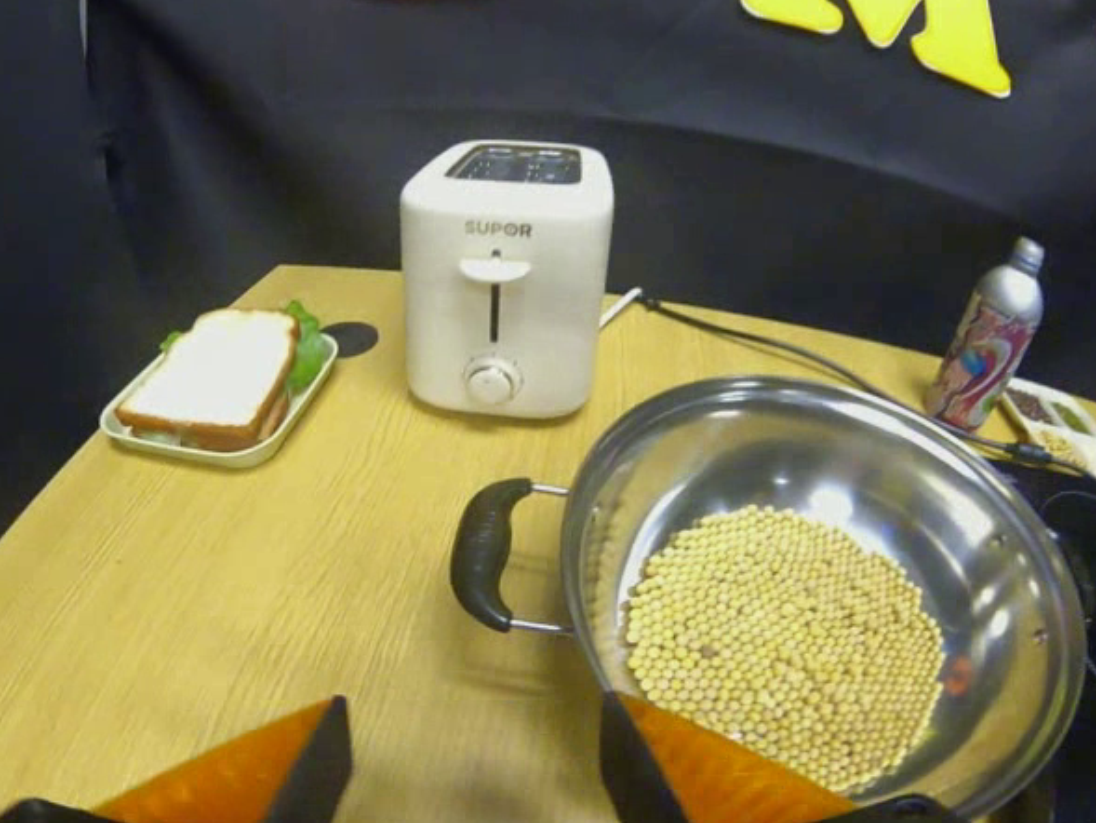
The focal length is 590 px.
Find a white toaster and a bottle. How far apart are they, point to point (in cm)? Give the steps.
White toaster: pixel (507, 202), depth ≈ 28.7 cm
Bottle: pixel (970, 375), depth ≈ 36.1 cm
Gap across the image ≈ 38.6 cm
Depth gap = 36.1 - 28.7 = 7.4 cm
Distance = √(gap across the image² + depth gap²) = √(38.6² + 7.4²) = 39.3 cm
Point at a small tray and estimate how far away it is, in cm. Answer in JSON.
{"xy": [259, 453], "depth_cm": 32.8}
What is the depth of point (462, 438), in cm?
36.6
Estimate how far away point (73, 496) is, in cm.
30.3
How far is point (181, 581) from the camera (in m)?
0.266
